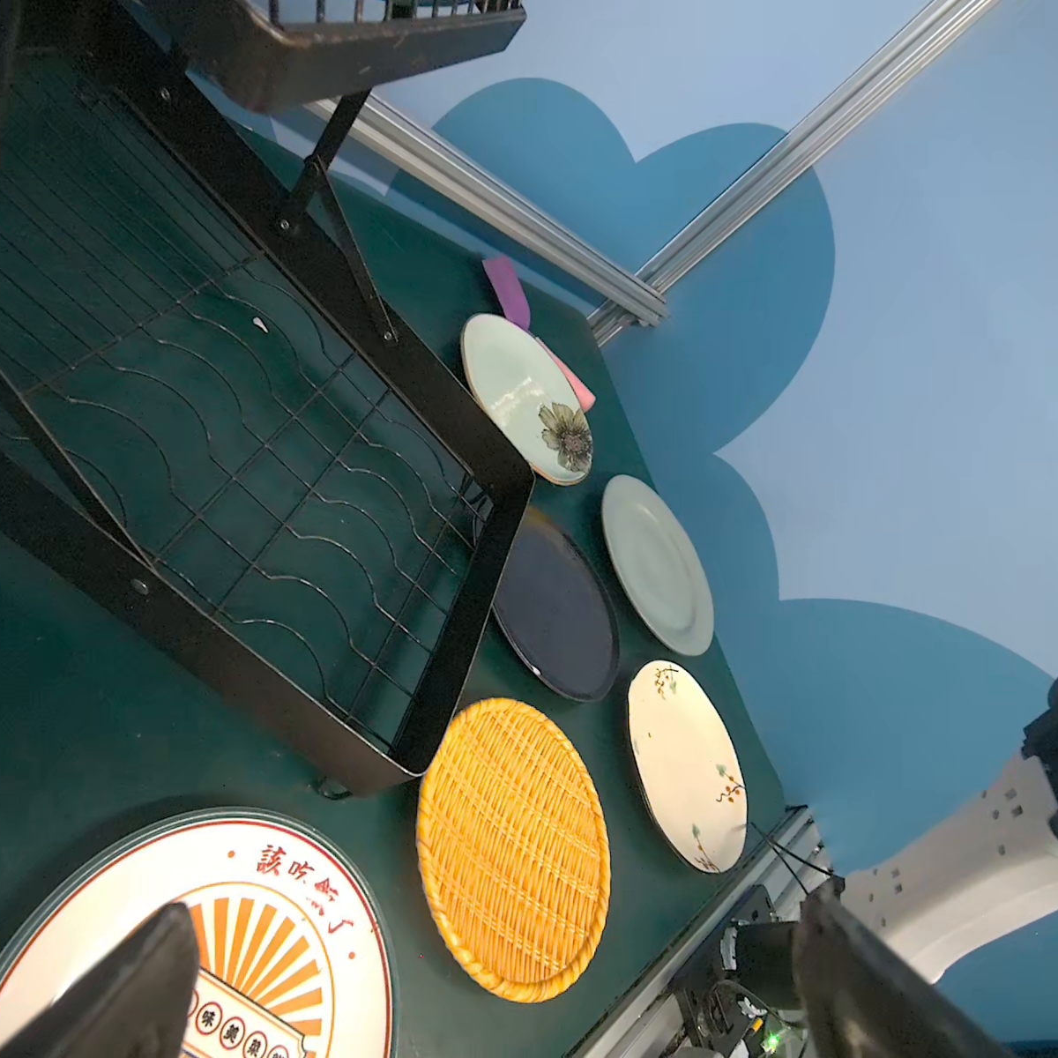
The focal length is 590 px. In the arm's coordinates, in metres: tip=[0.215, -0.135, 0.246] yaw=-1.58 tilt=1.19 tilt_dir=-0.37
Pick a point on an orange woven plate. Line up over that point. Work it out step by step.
Orange woven plate: pixel (511, 835)
Where the gripper would land: (95, 984)
Gap right in the picture ~ 0.228 m
Gap up in the picture ~ 0.084 m
Picture right, in the arm's axes = (cos(yaw), sin(yaw)) = (cos(-1.58), sin(-1.58)) = (-0.009, -1.000)
Picture up, in the arm's axes = (-sin(yaw), cos(yaw)) = (1.000, -0.009)
Move = gap right * picture right + gap up * picture up = 0.228 * (-0.009, -1.000) + 0.084 * (1.000, -0.009) = (0.082, -0.229) m
Goal = tip + move = (0.215, -0.135) + (0.082, -0.229) = (0.297, -0.364) m
Distance to move = sqrt(0.082**2 + (-0.229)**2) = 0.243 m
Lined up before moving (within 0.02 m)? 0.243 >= 0.02, so no
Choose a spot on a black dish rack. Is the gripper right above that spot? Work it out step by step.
Black dish rack: pixel (205, 428)
Where the gripper would land: (95, 984)
Gap right in the picture ~ -0.031 m (measured in the arm's xy plane; from this camera angle, the point appears right of the landing spot)
Gap up in the picture ~ 0.263 m
Picture right, in the arm's axes = (cos(yaw), sin(yaw)) = (cos(-1.58), sin(-1.58)) = (-0.009, -1.000)
Picture up, in the arm's axes = (-sin(yaw), cos(yaw)) = (1.000, -0.009)
Move = gap right * picture right + gap up * picture up = -0.031 * (-0.009, -1.000) + 0.263 * (1.000, -0.009) = (0.263, 0.029) m
Goal = tip + move = (0.215, -0.135) + (0.263, 0.029) = (0.478, -0.106) m
Distance to move = sqrt(0.263**2 + 0.029**2) = 0.265 m
Lined up (within 0.02 m)? 0.265 >= 0.02, so no
